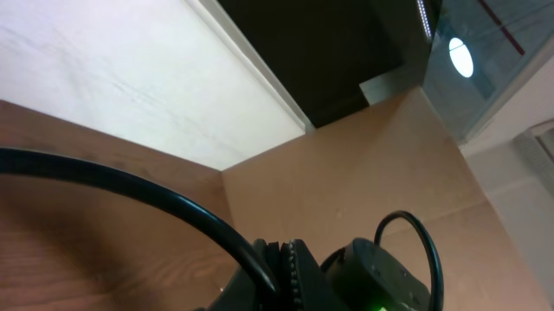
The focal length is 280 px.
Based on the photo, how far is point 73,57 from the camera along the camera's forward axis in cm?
43.4

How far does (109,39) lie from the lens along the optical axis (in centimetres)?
42.8

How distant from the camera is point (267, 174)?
3.313ft

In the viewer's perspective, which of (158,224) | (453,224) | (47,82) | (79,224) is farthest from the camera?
(453,224)

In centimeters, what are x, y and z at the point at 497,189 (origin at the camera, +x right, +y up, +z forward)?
(109.1, -17.0, 139.2)

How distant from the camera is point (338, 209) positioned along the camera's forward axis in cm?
90.3

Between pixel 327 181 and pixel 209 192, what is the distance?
0.395 m

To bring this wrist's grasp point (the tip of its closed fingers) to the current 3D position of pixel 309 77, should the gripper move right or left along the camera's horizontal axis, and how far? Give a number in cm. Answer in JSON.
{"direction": "right", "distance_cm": 8.6}

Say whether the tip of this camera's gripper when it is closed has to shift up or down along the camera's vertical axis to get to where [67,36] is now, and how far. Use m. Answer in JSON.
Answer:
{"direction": "up", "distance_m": 0.206}

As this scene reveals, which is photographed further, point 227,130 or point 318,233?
point 318,233

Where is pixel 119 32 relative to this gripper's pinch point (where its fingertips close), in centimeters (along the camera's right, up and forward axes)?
(-24.1, 22.2, 32.8)

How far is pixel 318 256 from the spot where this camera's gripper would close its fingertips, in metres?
0.853

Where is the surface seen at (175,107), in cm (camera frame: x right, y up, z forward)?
(-23.4, 10.9, 63.2)

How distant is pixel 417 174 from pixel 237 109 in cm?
57.1

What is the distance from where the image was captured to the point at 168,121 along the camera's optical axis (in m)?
0.671

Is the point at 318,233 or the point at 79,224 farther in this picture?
the point at 318,233

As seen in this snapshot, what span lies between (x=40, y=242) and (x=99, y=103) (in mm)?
262

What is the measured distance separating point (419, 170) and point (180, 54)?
73.3cm

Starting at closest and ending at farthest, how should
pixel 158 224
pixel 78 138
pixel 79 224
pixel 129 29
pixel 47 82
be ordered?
pixel 129 29, pixel 47 82, pixel 79 224, pixel 78 138, pixel 158 224

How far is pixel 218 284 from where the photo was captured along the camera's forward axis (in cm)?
78.8

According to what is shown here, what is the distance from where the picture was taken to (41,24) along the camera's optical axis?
0.376 m

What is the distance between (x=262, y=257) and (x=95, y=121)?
643mm

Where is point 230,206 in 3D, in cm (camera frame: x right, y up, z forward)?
(-17.8, -18.7, 103.1)

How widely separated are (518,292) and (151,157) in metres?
1.011

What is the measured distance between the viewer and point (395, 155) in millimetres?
885

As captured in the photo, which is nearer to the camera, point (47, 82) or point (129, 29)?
point (129, 29)

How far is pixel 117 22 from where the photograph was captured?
40.8 cm
